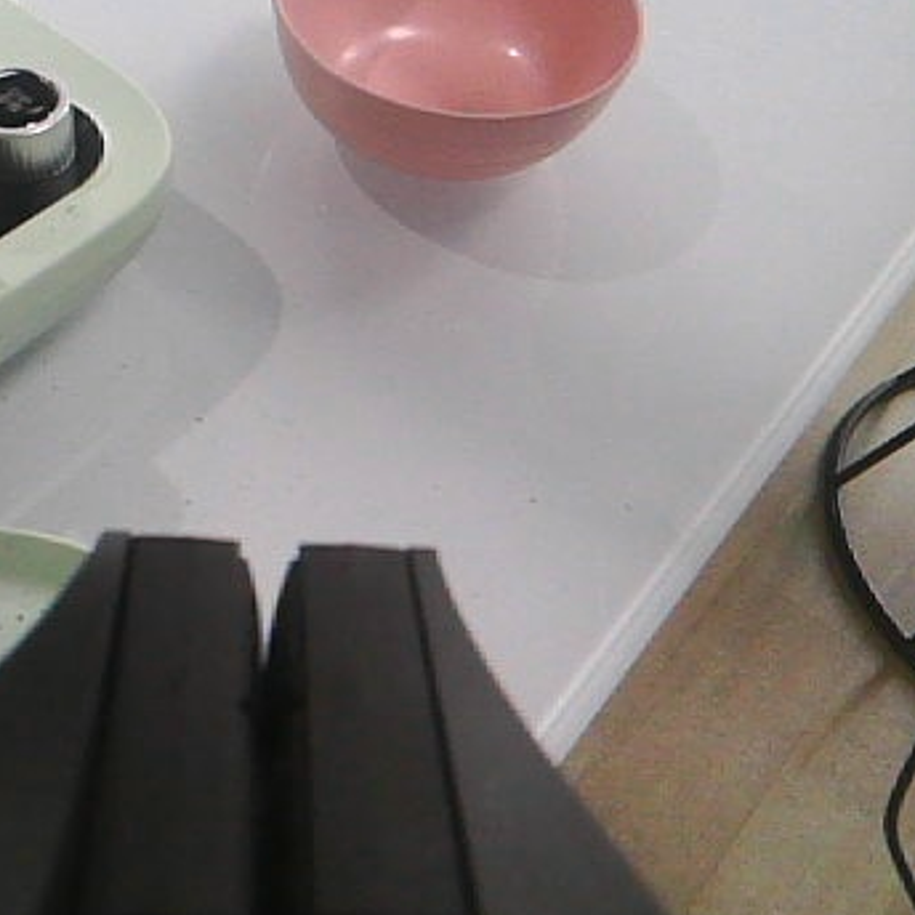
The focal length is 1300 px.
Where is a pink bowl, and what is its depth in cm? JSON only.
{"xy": [458, 30], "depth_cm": 52.1}
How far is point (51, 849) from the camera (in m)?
0.071
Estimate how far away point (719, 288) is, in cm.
47.0
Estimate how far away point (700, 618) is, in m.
1.282
